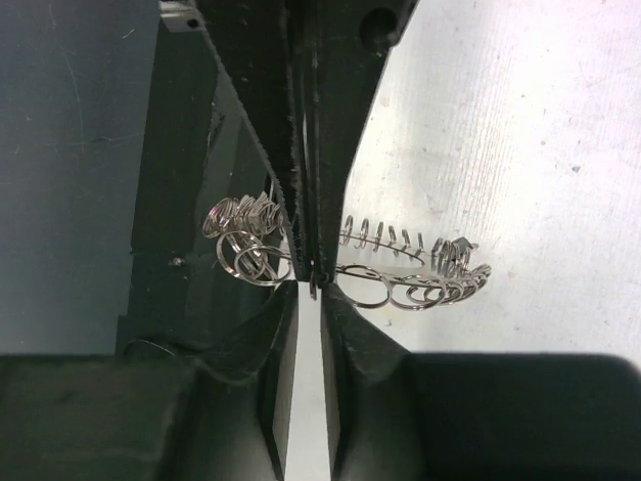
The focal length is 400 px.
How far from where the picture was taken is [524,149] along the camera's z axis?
0.314 meters

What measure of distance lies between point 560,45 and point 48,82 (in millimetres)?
481

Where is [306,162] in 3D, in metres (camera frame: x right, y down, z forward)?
(-0.004, -0.020, 0.102)

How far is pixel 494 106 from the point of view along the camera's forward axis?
0.317m

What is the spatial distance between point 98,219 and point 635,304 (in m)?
0.485

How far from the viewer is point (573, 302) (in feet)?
1.025

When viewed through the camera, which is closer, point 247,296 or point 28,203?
point 247,296

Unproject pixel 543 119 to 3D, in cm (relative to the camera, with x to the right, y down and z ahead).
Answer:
(17.2, -9.3, 30.9)

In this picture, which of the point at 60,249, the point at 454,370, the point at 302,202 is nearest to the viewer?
the point at 454,370

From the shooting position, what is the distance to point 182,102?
0.380 metres

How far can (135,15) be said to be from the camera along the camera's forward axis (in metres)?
0.387

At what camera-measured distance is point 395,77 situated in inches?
13.13

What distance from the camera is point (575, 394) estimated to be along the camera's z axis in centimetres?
3.2

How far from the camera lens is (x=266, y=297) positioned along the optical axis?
1.230 feet

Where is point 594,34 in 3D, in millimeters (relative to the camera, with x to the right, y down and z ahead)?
(204, -153, 298)

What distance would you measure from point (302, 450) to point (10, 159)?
0.435 m

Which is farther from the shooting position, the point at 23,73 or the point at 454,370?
the point at 23,73

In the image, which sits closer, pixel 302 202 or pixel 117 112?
pixel 302 202

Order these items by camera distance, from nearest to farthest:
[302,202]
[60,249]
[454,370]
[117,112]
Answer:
[454,370] < [302,202] < [117,112] < [60,249]

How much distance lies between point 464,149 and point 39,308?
46.6 centimetres

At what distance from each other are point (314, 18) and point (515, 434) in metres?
0.078

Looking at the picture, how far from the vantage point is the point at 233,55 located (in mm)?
83

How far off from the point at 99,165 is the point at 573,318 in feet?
1.493
